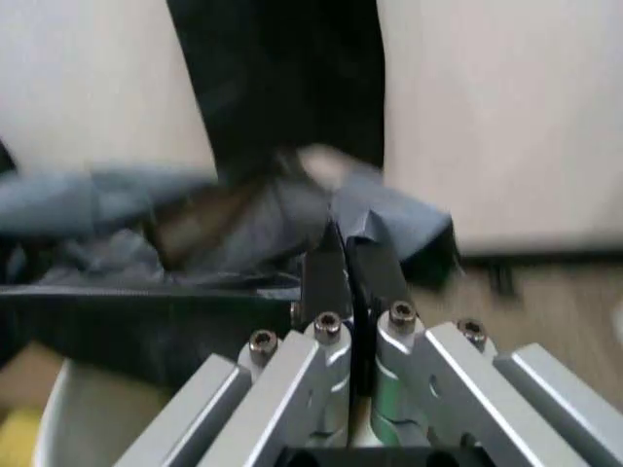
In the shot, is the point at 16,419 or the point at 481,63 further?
the point at 16,419

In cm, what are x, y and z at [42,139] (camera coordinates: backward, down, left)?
(-57.9, -13.4, 49.2)

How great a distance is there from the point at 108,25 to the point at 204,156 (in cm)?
20.0

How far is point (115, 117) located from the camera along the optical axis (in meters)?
0.537

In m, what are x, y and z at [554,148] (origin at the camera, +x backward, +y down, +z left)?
(-0.446, -0.094, -0.351)

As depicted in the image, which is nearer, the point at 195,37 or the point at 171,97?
the point at 195,37

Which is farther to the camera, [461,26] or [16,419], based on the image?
[16,419]

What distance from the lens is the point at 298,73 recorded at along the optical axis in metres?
0.434

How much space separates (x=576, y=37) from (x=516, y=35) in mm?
69

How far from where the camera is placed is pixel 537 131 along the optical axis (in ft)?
1.450

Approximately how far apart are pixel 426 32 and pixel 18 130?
716mm

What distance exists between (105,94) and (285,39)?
1.078ft

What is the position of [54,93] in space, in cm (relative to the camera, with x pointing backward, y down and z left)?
(-53.8, -18.4, 43.7)

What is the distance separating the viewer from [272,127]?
0.468 metres

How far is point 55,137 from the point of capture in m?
0.572

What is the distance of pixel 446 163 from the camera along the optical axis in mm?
483

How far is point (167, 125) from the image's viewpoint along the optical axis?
52.7 cm

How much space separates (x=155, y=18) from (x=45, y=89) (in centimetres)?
24.3

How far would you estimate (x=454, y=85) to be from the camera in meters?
0.439

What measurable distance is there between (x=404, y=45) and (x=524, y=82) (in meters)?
0.164

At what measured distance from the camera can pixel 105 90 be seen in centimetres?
52.2
